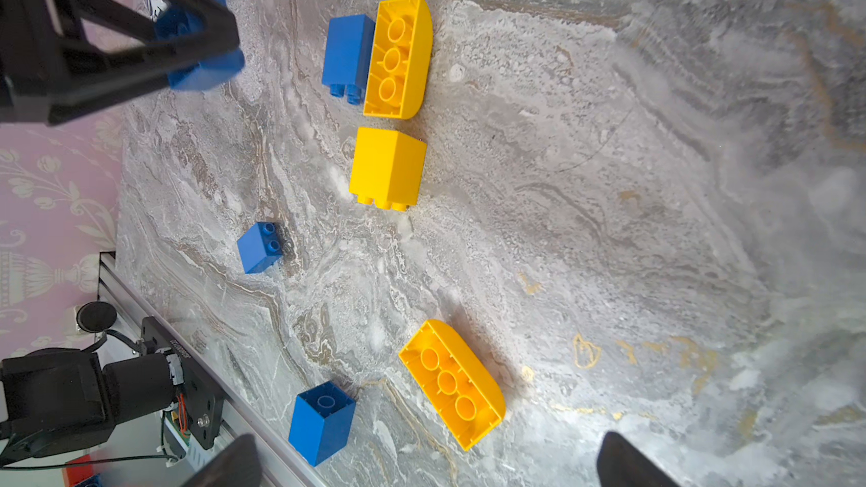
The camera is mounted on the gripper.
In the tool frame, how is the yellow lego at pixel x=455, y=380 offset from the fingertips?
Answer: Right: 1.7 centimeters, down: 5.8 centimeters, forward: 8.5 centimeters
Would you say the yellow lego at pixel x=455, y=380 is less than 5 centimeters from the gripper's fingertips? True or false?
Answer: False
